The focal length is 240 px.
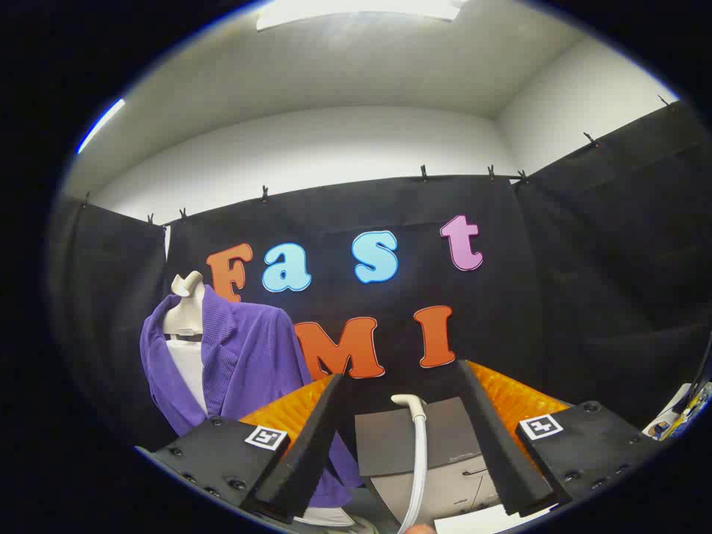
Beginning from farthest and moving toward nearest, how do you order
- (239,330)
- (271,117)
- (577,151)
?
(271,117), (577,151), (239,330)

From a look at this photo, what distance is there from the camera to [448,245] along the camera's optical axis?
1093mm

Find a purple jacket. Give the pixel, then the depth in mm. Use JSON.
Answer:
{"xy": [245, 363], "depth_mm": 360}

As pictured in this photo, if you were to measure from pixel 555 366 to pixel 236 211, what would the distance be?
1.92 metres

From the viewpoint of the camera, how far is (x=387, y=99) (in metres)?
1.51

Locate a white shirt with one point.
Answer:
(188, 371)

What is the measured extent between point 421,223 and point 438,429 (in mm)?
986

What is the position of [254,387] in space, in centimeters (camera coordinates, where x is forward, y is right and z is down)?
(34.7, -19.0, 23.2)

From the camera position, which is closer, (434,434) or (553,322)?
(434,434)

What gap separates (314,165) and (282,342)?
1289 mm

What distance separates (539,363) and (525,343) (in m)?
0.17

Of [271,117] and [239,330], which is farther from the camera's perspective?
[271,117]

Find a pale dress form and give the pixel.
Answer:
(185, 308)

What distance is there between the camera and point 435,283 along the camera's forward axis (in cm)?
105.1

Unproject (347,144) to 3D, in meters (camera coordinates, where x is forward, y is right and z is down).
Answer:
(1.398, -0.092, -0.907)

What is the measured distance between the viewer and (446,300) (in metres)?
1.03

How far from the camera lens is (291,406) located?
103mm

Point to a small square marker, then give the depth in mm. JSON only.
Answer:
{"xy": [541, 426], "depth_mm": 50}

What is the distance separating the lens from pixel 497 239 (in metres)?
1.09

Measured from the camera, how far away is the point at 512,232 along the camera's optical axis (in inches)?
43.12

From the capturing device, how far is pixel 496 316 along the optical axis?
3.252ft
